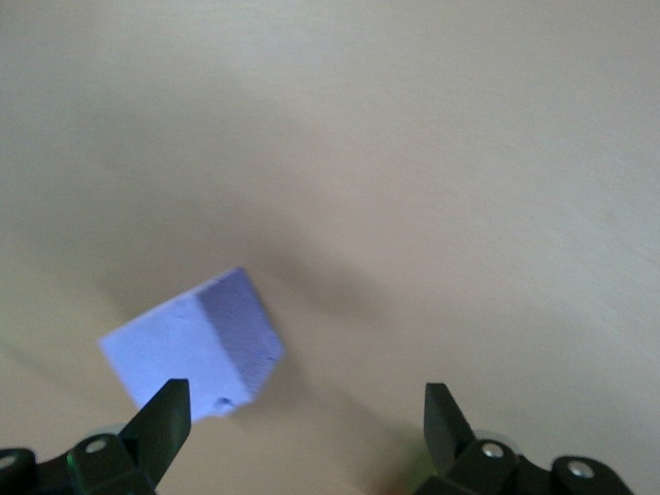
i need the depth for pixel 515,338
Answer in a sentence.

From where the picture was taken, pixel 515,338 is about 22.9 centimeters away.

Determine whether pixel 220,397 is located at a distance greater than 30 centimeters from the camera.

No

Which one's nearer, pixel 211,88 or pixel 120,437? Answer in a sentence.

Pixel 211,88 and pixel 120,437 differ in depth, and the closer of them is pixel 120,437.

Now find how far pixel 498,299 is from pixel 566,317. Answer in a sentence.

A straight line from pixel 566,317 to pixel 498,299 would be 3.8 centimeters long.

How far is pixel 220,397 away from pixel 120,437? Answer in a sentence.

As the crow flies, pixel 220,397 to pixel 120,437 is 8.5 centimeters.

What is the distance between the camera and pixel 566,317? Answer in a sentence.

The distance between the lens and pixel 566,317 is 22.2 centimeters.

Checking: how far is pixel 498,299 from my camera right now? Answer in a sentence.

From the lens, pixel 498,299 is about 22.6 centimeters away.

